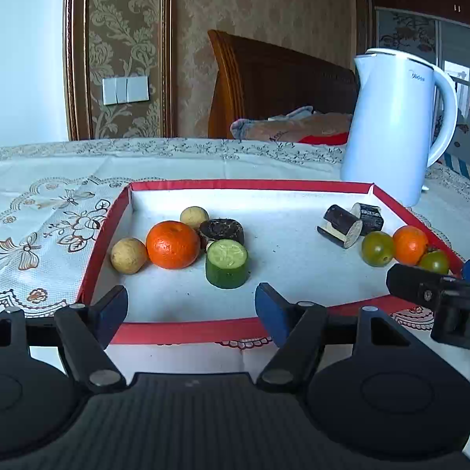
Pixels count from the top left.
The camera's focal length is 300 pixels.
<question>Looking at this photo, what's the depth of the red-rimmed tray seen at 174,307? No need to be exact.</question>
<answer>About 8 inches.</answer>
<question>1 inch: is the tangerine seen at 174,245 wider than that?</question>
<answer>Yes</answer>
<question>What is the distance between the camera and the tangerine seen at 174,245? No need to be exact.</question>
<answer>I'd estimate 9 inches.</answer>
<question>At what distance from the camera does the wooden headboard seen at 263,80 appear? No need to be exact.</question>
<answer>About 50 inches from the camera.</answer>
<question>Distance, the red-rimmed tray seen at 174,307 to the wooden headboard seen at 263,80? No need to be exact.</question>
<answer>It's about 53 inches.</answer>
